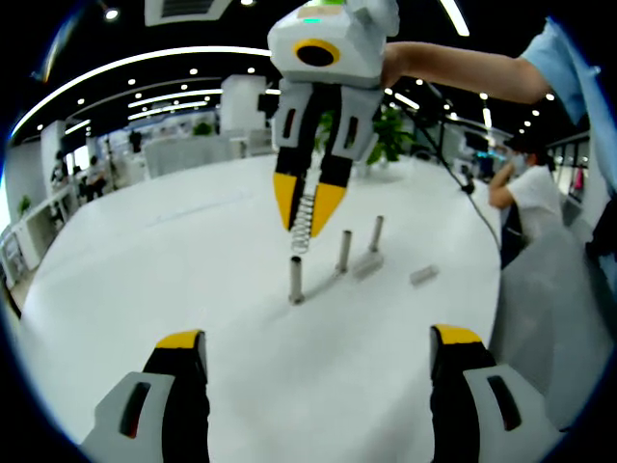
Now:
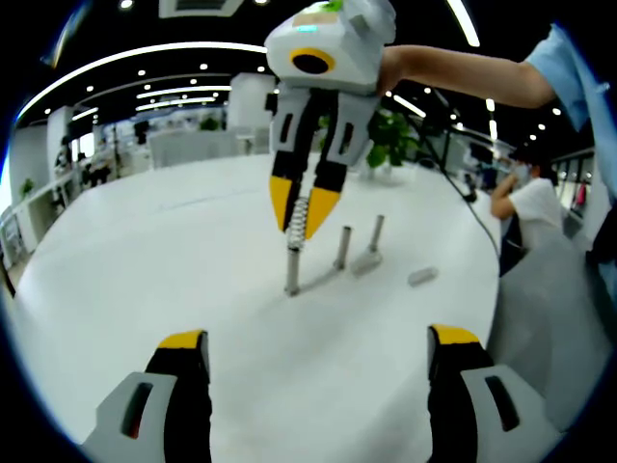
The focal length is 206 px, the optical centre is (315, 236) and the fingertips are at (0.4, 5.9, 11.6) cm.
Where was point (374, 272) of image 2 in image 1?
[376, 274]
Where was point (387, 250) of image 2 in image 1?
[387, 249]
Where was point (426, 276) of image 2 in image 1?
[428, 274]
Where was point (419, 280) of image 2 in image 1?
[421, 278]
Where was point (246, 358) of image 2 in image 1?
[252, 367]
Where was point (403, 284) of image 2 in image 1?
[405, 283]
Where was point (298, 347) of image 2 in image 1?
[304, 355]
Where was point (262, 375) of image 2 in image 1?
[269, 383]
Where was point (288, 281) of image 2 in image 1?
[292, 289]
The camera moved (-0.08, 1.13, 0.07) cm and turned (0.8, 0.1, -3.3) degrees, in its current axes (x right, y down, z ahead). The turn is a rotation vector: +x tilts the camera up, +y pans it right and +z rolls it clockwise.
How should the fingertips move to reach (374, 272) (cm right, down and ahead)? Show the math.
Match in image 1: (376, 274)
Lens distortion: small
Without the rotation = (376, 274) rotated by (-0.8, -0.1, 3.3) degrees = (373, 280)
Shift in y = 280 - 272 = 8 px, too small to triangulate
Estimated depth ~ 26.6 cm
Right of the camera ~ 8.0 cm
Down from the camera ~ 4.9 cm
Offset = (right, down, depth) - fingertips = (8.0, 4.9, 26.6) - (0.4, 5.9, 11.6) = (7.6, -1.0, 15.0) cm
Would closing now pinch that exact spot? no
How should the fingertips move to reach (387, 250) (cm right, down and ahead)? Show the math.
Match in image 1: (387, 249)
Lens distortion: small
Without the rotation = (387, 249) rotated by (-0.8, -0.1, 3.3) degrees = (386, 256)
Shift in y = 256 - 250 = 6 px, too small to triangulate
Estimated depth ~ 32.0 cm
Right of the camera ~ 11.7 cm
Down from the camera ~ 2.3 cm
Offset = (right, down, depth) - fingertips = (11.7, 2.3, 32.0) - (0.4, 5.9, 11.6) = (11.3, -3.6, 20.4) cm
Would closing now pinch that exact spot? no
